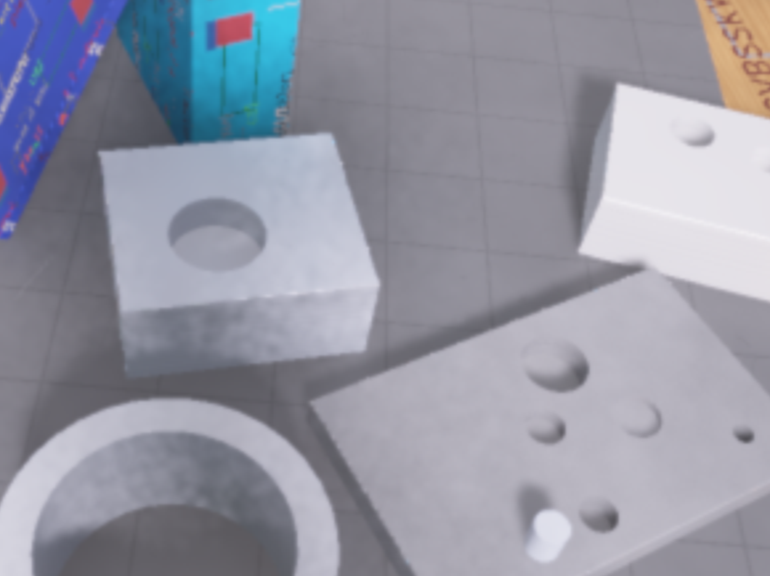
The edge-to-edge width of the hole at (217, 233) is 0.036 meters.
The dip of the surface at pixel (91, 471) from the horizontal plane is 89°.
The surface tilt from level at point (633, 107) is 0°.
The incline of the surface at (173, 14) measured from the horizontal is 90°.
